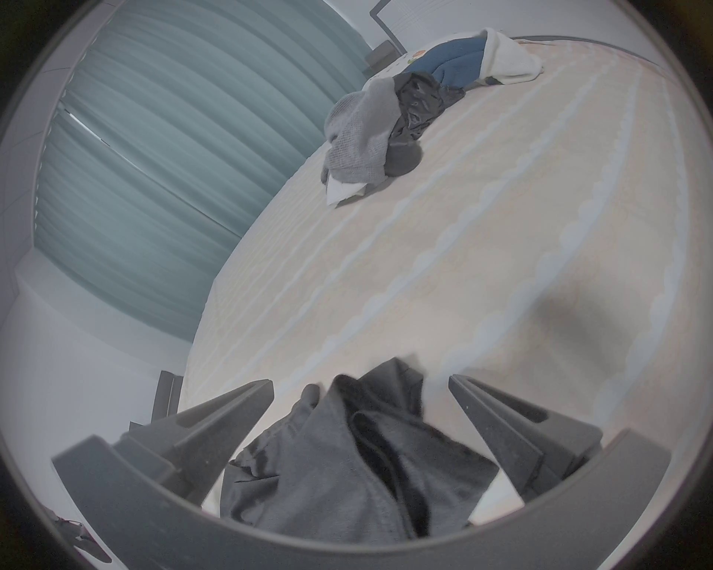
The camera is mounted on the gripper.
depth reading for the point at column 312, row 312 - 0.223 m.
the point at column 200, row 170 vs the point at column 487, row 239 depth delta - 0.854 m.
the point at column 449, row 147 camera range - 0.200 m.
the point at column 431, row 364 camera distance - 0.114 m.
more remote of the point at column 319, row 273 and the point at column 287, row 150 - The point at column 287, row 150.
